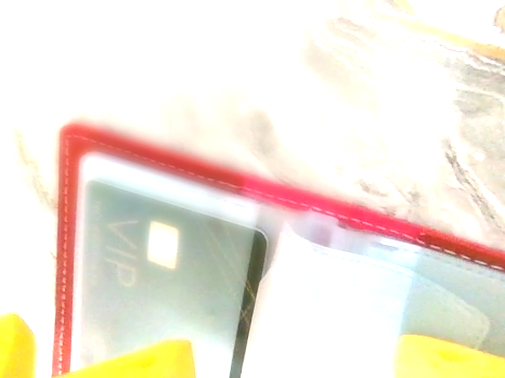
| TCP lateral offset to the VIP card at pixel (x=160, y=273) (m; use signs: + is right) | -0.034 |
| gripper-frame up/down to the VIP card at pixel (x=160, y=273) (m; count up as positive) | 0.008 |
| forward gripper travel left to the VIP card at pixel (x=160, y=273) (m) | 0.020 |
